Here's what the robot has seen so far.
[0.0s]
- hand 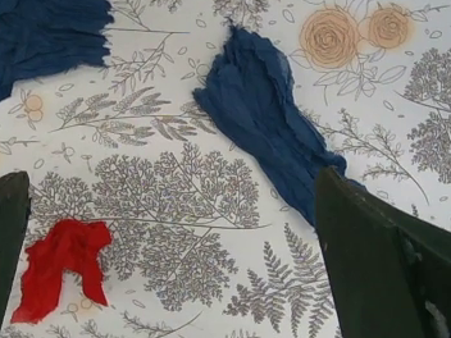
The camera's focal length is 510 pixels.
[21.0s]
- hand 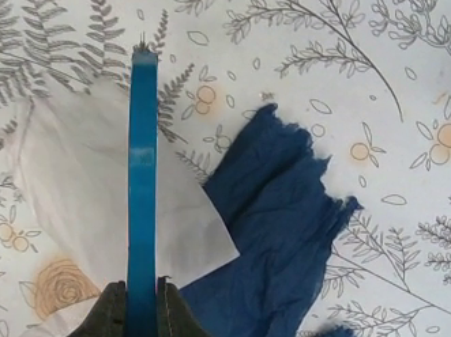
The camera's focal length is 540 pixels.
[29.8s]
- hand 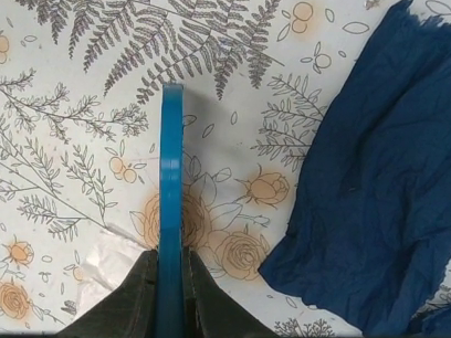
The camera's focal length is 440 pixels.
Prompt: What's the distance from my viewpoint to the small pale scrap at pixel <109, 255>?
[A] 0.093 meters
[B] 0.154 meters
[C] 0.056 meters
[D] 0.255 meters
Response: D

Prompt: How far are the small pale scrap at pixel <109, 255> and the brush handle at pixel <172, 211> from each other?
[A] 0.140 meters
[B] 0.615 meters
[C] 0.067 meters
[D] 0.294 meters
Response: A

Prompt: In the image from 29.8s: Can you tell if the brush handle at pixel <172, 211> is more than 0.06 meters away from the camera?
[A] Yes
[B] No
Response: A

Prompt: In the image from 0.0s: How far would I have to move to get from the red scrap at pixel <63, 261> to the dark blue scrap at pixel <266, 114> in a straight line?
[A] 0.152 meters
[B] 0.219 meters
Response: A

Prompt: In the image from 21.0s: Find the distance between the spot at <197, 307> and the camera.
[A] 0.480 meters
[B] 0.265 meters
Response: B

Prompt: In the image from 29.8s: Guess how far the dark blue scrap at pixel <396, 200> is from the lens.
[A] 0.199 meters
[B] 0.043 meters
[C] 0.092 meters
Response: A

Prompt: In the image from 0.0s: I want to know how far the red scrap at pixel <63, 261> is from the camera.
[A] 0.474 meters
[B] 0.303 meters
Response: B

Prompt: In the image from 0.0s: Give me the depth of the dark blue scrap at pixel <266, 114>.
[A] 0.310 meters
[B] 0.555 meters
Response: A

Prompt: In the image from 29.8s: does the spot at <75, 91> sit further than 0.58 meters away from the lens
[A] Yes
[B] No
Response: B

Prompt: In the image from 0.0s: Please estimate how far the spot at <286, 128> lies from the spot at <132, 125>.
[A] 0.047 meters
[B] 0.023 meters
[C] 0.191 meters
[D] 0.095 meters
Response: D

